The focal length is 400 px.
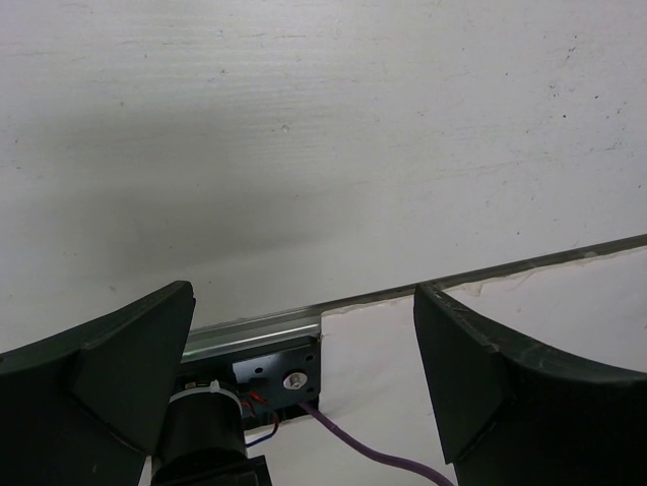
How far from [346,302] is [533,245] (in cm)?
16.8

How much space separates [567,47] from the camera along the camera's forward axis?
0.245m

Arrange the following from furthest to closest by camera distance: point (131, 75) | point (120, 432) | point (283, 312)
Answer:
point (283, 312) → point (131, 75) → point (120, 432)

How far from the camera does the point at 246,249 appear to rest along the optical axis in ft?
0.820

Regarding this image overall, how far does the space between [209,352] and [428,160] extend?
0.656 ft

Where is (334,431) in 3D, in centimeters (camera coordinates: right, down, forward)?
(1.0, 16.5, 34.7)

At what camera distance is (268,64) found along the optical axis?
0.646 ft

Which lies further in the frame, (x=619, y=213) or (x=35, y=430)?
(x=619, y=213)

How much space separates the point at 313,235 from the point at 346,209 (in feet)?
0.089

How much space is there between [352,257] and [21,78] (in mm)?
205

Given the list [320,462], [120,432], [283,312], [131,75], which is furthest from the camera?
[320,462]

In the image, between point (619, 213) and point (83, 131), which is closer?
point (83, 131)

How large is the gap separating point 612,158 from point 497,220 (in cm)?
10.2

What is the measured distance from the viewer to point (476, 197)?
0.287 m

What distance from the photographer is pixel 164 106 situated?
0.192m

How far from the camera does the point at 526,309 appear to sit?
1.233 ft

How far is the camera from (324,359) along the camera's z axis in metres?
0.324

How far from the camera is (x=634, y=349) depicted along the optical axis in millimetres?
500

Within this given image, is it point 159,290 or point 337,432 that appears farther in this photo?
point 337,432

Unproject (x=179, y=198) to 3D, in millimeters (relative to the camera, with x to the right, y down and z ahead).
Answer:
(-80, -24, 218)

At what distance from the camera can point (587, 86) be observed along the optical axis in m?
0.265

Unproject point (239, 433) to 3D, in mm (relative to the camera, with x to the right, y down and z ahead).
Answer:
(-58, 130, 268)

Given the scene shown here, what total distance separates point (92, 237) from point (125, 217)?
21 millimetres
